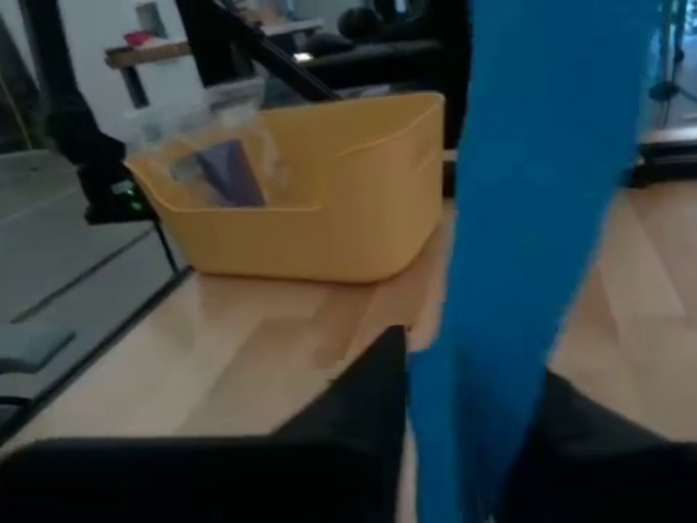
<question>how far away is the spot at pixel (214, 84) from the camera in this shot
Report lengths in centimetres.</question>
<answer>Looks like 54.1 centimetres.</answer>
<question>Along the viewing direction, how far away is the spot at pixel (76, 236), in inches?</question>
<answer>Around 127.1 inches.</answer>
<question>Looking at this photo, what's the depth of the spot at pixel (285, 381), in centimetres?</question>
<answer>Around 30.8 centimetres.</answer>
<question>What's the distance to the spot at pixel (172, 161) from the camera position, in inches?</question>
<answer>That's 18.8 inches.</answer>
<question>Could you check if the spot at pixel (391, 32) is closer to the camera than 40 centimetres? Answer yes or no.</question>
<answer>No.</answer>
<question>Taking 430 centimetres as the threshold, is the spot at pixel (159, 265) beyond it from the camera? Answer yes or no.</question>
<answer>No.</answer>
